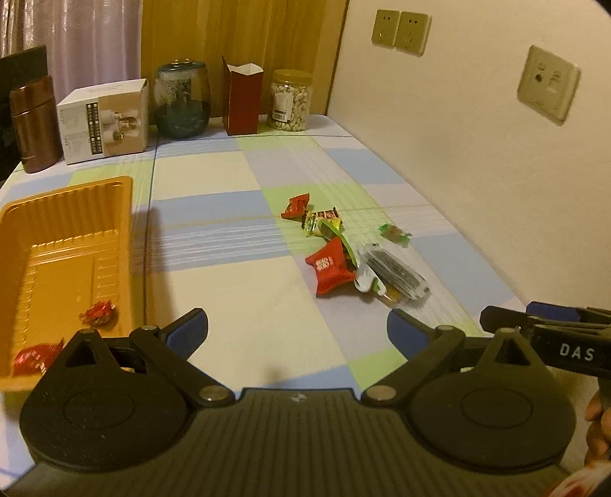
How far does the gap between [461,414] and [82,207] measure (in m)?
0.415

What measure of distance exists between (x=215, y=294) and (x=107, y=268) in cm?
14.2

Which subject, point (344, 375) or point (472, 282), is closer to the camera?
point (344, 375)

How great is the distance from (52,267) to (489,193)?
629mm

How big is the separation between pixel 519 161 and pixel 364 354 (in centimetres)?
34.0

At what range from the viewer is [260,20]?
1.740 feet

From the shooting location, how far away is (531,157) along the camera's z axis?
0.929 feet

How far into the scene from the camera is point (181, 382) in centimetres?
6.3

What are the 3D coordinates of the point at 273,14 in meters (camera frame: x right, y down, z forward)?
(-0.058, -0.551, 0.529)

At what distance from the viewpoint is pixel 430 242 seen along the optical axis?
0.399 meters

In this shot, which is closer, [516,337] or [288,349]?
[516,337]

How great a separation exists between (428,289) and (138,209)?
40.5 cm

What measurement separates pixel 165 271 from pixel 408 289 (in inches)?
10.62

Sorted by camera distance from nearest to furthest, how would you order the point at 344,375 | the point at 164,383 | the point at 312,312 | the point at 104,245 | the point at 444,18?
1. the point at 164,383
2. the point at 344,375
3. the point at 312,312
4. the point at 104,245
5. the point at 444,18

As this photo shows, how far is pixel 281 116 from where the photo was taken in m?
0.619

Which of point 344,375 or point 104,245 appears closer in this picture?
point 344,375

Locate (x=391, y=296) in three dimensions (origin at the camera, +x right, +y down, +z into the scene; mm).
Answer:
(104, 60, 297)

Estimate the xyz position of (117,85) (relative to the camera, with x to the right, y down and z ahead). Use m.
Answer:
(-0.383, -0.331, 0.448)

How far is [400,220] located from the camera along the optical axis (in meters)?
0.431

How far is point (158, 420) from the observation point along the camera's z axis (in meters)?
0.047

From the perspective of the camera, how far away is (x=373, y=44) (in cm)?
53.2

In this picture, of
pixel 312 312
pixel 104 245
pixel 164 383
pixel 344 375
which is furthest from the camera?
pixel 104 245

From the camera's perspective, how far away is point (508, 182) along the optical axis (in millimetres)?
330
